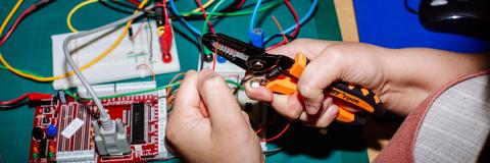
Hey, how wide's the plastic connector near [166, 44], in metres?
Best guess: 0.013 m.

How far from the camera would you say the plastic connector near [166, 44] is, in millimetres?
I'd say 693 mm.

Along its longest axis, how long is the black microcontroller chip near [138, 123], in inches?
1.8 in end to end.

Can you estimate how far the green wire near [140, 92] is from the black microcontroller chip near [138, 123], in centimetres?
That's roughly 4.3 cm.

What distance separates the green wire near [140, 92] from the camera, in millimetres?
Maybe 679 mm.

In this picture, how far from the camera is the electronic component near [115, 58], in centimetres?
Looks like 71.4 cm.

